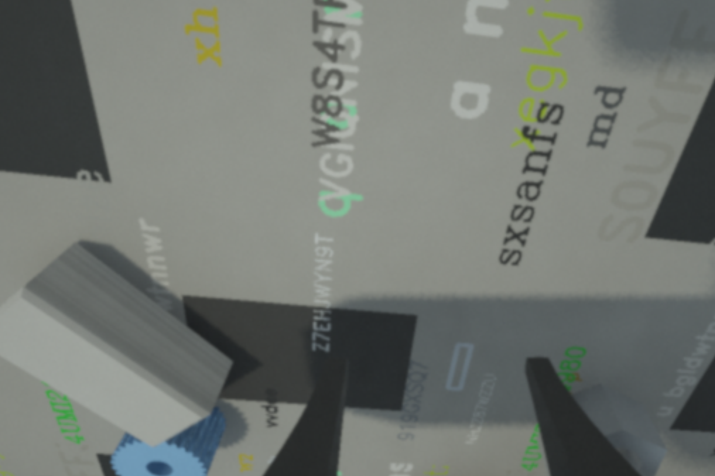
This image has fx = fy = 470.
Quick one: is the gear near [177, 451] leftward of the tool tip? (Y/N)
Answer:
Y
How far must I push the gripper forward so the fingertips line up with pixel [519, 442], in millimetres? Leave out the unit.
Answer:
10
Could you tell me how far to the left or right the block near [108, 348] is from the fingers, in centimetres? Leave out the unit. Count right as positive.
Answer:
-7.8
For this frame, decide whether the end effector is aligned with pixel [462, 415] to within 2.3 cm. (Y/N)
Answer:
N
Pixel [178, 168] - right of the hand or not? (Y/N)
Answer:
N
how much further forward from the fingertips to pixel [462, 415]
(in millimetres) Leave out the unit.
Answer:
10
